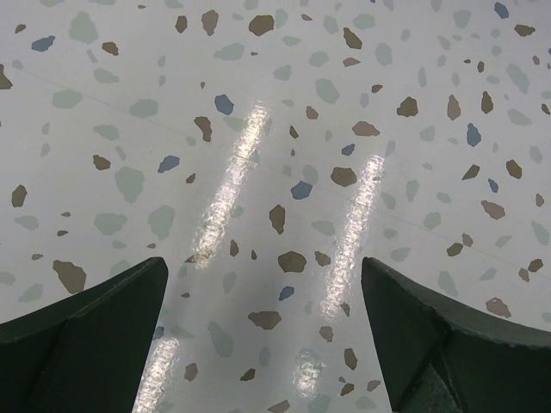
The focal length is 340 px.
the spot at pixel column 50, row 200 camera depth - 8.3 in
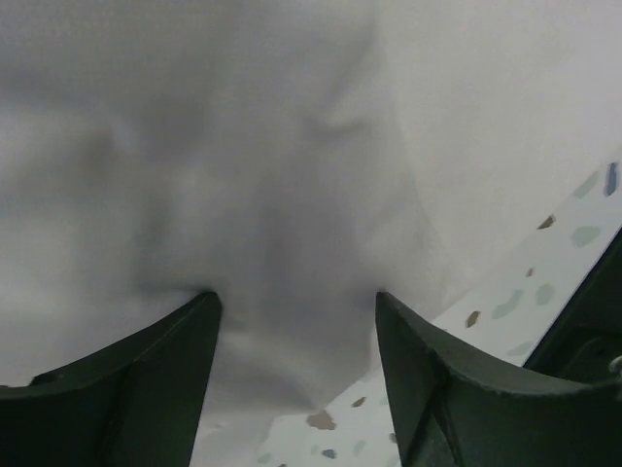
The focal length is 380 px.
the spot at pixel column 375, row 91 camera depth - 5.0 in
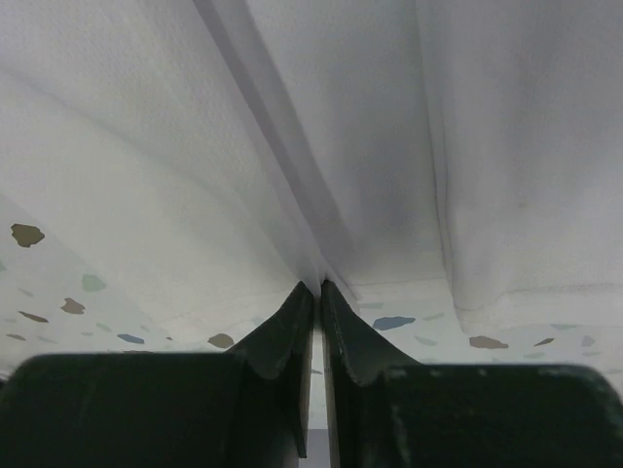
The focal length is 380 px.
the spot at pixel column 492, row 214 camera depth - 4.5 in
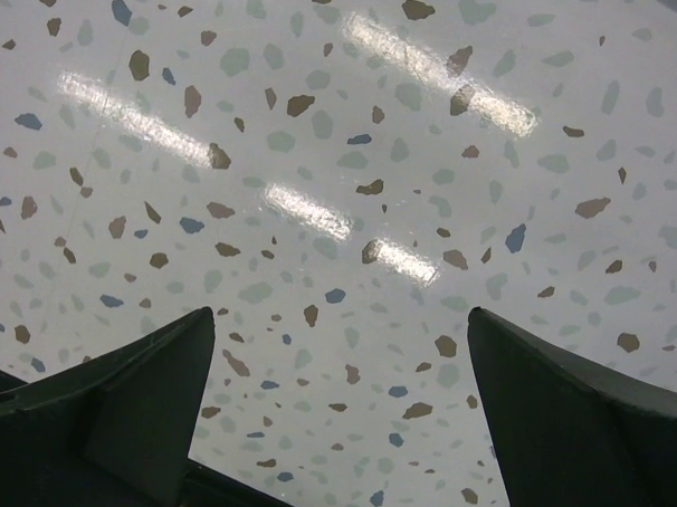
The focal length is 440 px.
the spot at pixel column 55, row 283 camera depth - 14.3 in
